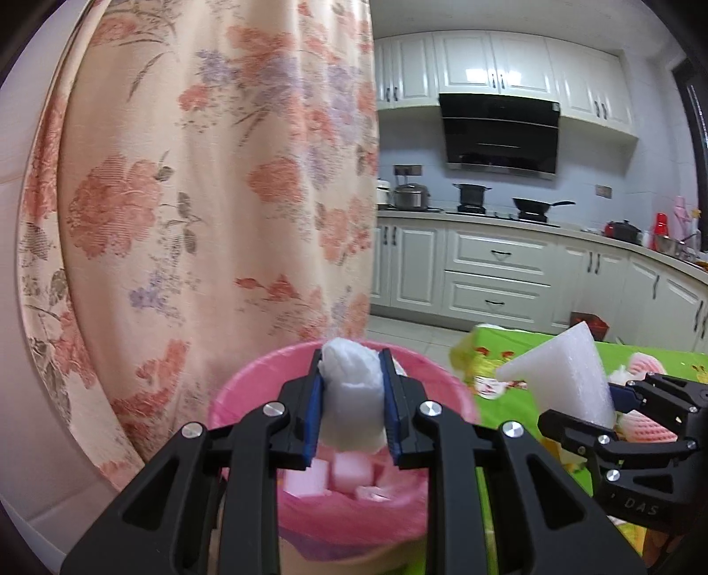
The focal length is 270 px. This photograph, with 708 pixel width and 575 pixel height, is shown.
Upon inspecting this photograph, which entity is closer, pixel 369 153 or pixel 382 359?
pixel 382 359

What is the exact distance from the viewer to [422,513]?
0.406 feet

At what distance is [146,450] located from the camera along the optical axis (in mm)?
194

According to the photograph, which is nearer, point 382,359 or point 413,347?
point 382,359

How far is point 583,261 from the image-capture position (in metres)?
1.248

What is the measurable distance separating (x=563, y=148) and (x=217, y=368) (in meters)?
2.521

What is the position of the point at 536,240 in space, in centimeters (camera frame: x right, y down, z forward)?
(113.8, -31.4, 138.8)

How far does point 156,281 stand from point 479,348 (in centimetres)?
49.2

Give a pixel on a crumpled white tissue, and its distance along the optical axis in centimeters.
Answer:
(352, 393), 9.7 centimeters

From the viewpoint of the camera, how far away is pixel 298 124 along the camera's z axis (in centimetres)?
34.6

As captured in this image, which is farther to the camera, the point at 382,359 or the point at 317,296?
the point at 317,296

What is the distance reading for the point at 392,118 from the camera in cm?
197.2

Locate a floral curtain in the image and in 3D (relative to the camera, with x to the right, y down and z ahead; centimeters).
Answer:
[199, 199], at (-18.4, -11.0, 27.8)

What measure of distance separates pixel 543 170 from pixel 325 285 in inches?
80.96

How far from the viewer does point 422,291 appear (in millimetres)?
1852

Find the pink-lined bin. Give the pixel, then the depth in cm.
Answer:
(248,393), 26.9 cm

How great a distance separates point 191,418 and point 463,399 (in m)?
0.309

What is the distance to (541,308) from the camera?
1466 millimetres

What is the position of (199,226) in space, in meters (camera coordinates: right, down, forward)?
(-0.185, -0.079, 0.286)

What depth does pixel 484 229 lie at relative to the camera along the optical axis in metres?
1.541
